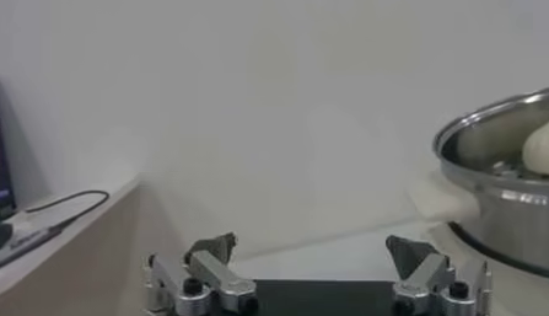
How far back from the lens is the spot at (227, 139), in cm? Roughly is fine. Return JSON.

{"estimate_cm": 71}

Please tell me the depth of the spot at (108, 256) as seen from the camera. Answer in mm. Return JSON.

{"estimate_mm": 812}

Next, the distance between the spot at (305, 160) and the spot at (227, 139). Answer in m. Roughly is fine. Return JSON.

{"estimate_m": 0.14}

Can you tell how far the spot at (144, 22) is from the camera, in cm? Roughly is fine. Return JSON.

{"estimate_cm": 69}

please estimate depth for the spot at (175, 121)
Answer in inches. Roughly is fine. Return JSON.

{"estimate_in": 28}

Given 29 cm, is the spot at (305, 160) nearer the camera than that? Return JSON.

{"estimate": false}

